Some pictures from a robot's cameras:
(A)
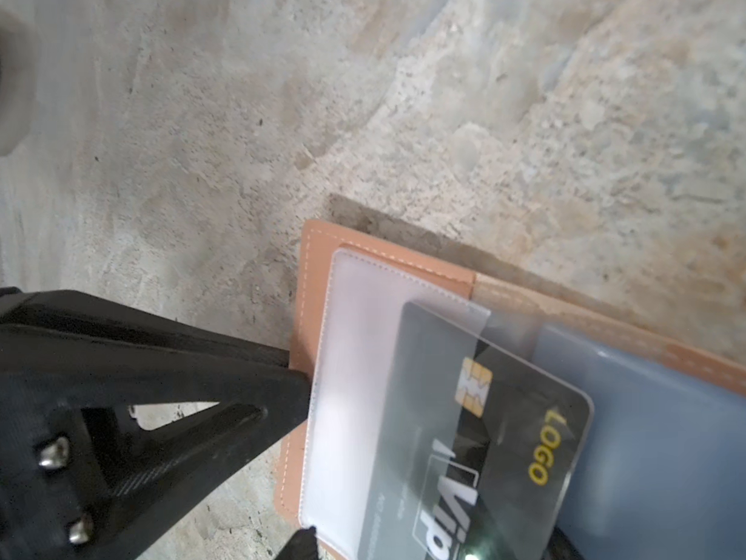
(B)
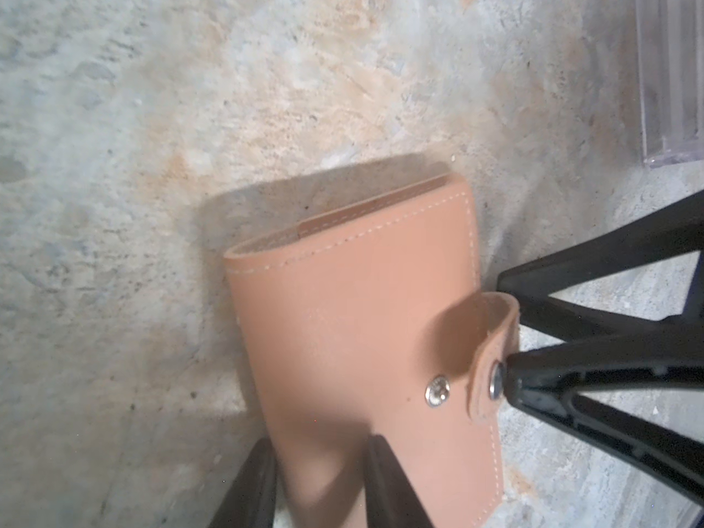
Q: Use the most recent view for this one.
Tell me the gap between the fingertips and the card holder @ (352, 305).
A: ~3.8 cm
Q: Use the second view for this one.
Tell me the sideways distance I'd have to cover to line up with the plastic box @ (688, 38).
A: Right by 17.4 cm
